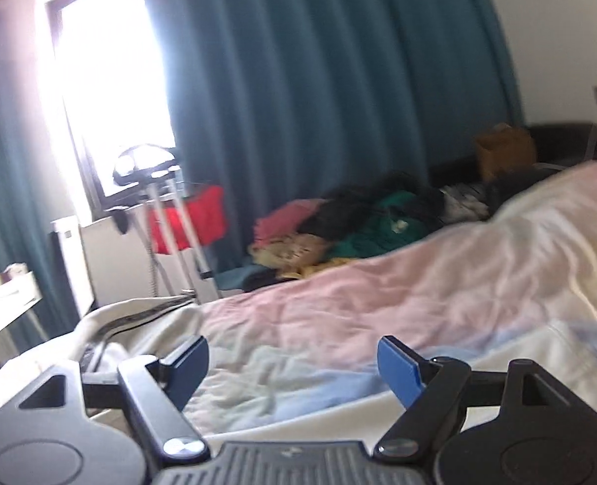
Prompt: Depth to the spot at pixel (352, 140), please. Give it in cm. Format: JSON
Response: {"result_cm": 163}

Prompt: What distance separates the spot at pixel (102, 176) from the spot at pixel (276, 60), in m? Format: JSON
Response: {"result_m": 1.15}

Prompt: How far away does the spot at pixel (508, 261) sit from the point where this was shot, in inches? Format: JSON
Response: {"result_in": 20}

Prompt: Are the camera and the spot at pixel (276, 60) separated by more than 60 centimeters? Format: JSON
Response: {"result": true}

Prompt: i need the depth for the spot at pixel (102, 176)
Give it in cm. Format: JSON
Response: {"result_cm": 185}

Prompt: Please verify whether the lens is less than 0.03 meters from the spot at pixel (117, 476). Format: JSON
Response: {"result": false}

